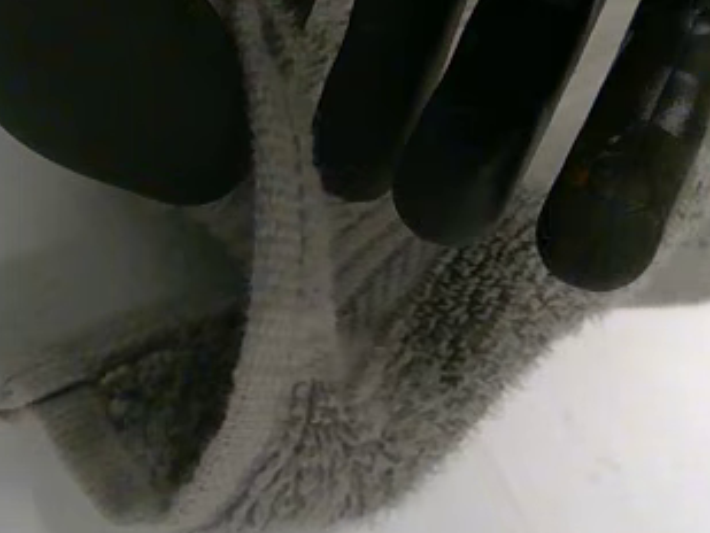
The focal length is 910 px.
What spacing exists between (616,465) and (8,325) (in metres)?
0.130

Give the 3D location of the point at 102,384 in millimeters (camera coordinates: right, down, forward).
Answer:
(-37, 17, 131)

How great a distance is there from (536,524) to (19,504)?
0.322 ft

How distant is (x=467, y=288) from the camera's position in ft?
0.595

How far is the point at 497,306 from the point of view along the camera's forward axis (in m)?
0.184

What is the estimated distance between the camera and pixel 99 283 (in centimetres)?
13.7

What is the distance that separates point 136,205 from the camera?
14.6 centimetres

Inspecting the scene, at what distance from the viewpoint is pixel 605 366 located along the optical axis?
207mm

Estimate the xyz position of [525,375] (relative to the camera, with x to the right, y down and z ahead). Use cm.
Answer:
(3.4, 2.2, 18.5)

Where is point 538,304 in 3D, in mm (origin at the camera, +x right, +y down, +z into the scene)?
(38, 8, 192)

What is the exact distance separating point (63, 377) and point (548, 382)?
0.105 m

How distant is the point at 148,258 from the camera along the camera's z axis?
0.144 m

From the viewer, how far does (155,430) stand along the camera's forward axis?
133 millimetres

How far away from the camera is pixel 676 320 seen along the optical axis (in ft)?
0.762

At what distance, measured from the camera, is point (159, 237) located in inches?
5.78

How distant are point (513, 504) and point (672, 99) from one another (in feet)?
0.293

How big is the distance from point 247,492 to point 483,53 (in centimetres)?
7.3
